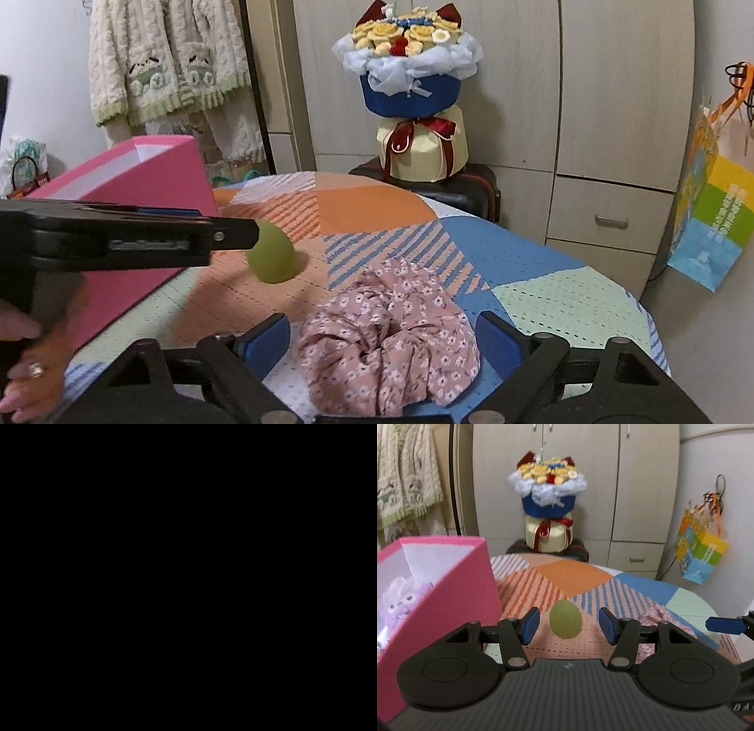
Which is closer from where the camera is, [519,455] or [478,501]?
[519,455]

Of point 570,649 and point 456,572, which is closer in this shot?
point 456,572

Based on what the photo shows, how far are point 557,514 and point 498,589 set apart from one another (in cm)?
39.0

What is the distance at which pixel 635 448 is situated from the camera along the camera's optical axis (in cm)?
64.3

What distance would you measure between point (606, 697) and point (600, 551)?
2.976 feet

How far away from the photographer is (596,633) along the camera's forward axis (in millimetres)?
213

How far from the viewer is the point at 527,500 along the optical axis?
0.543 metres

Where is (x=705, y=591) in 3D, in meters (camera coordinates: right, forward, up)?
(0.559, 0.545, -0.089)

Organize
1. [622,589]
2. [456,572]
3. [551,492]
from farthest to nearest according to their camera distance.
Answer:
[551,492] → [622,589] → [456,572]

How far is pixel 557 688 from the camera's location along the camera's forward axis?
4.6cm

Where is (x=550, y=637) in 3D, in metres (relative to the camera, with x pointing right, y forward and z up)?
(-0.021, 0.207, -0.083)

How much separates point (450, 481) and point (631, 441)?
2.632ft

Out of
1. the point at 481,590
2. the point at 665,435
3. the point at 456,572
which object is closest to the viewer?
the point at 456,572

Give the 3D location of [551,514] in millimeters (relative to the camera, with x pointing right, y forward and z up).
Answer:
(-54, 584, 188)

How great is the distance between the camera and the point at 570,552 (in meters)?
0.719

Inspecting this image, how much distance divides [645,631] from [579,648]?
118mm

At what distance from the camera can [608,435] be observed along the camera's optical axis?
61.3cm

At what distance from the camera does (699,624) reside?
0.221 meters

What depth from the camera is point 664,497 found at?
2.508 feet

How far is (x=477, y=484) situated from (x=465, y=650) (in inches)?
34.95

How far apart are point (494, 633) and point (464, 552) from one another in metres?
0.137

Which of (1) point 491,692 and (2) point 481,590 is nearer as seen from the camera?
(1) point 491,692

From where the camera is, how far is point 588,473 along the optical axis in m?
0.716
